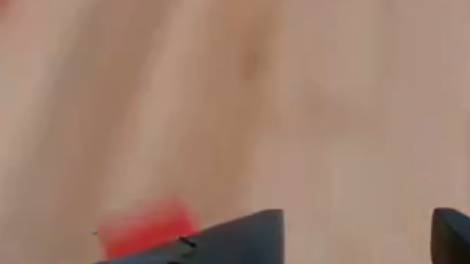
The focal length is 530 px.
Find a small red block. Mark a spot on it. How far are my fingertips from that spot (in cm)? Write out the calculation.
Where the fingertips would meet: pixel (358, 235), depth ≈ 11.0 cm
Small red block: pixel (151, 229), depth ≈ 17.4 cm
Forward = object depth − fingertip depth = 17.4 − 11.0 = 6.4 cm
Right of the fingertips ≈ -6.3 cm
Down from the fingertips ≈ 0.9 cm
Distance = √(forward² + right² + down²) = √(6.4² + (-6.3)² + 0.9²) = 9.0 cm
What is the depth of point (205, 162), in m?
0.20
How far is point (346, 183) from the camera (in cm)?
20.1
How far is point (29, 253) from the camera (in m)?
0.17
